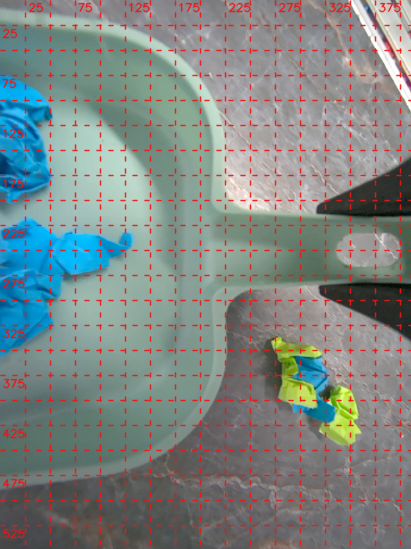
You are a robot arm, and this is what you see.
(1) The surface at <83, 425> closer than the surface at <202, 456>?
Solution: yes
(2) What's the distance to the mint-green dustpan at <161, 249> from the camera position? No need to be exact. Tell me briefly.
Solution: Depth: 0.10 metres.
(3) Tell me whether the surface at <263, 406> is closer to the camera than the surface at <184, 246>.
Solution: no
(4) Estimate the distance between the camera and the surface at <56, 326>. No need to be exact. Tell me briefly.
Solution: Looks like 0.10 metres.
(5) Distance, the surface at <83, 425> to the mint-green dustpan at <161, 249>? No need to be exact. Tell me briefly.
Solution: It comes to 0.07 metres.
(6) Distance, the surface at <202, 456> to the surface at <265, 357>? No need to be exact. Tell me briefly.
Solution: 0.05 metres or so.
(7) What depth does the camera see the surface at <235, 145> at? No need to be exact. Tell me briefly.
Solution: 0.12 metres.
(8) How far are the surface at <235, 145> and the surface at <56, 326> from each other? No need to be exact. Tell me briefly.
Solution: I'd say 0.12 metres.
